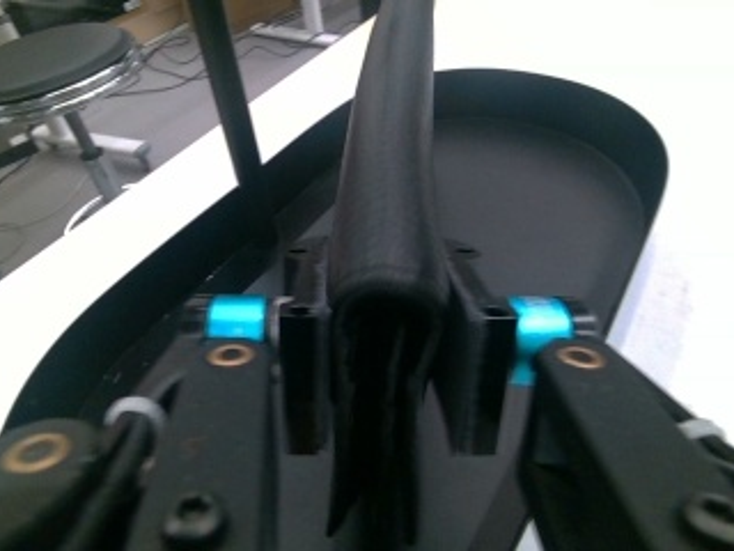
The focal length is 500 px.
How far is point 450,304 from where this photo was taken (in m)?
0.089

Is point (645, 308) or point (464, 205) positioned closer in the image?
point (645, 308)

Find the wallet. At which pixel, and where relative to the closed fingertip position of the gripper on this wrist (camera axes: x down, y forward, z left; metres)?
(386,173), offset (-0.028, -0.014, -0.002)

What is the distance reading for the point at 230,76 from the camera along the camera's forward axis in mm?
173

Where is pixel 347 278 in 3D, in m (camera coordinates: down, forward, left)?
(0.001, 0.084, 0.003)

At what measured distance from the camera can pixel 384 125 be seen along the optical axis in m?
0.114

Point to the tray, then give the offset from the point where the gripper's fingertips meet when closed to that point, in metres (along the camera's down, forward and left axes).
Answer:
(556, 196), offset (-0.045, 0.126, -0.087)

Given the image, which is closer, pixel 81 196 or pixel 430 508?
pixel 430 508

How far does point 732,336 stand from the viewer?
0.589 ft

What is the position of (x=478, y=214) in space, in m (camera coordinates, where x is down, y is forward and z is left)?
(-0.028, 0.236, -0.051)

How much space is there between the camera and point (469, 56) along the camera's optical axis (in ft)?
1.191

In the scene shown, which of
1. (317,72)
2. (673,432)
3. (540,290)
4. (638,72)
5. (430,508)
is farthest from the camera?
(317,72)

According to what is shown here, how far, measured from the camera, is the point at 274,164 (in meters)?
0.232

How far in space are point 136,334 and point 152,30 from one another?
8.550 ft

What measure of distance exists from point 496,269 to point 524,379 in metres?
0.130

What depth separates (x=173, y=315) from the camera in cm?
20.0

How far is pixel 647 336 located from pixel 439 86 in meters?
0.170

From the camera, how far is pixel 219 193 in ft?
0.980

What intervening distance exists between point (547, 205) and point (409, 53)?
0.122 metres
